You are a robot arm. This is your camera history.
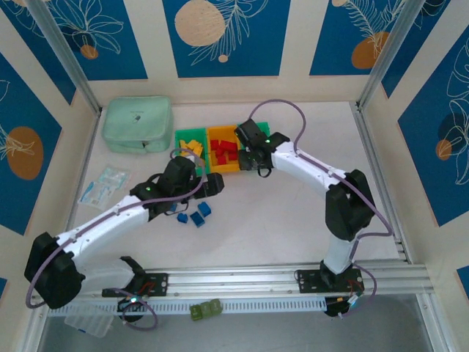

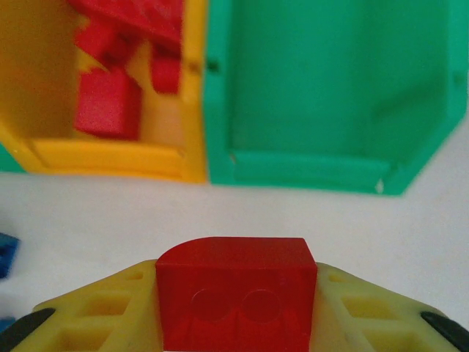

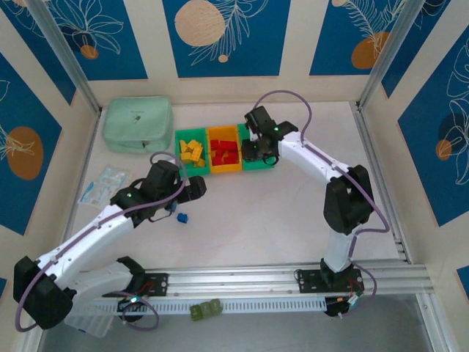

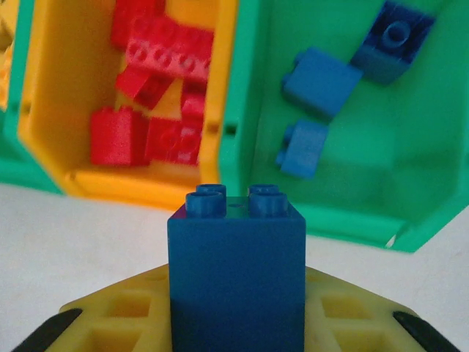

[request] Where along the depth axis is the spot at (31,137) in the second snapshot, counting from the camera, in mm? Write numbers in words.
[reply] one hundred seventy-three millimetres
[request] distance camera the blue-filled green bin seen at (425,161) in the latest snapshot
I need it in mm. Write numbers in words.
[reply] one hundred fifty-seven millimetres
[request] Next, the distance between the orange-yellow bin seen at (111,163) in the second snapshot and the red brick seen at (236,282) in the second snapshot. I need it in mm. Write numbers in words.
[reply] one hundred thirty-one millimetres
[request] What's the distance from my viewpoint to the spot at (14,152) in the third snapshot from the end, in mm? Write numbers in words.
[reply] one hundred seventy-three millimetres
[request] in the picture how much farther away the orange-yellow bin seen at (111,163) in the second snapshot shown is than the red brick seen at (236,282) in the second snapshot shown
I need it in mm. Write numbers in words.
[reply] one hundred one millimetres
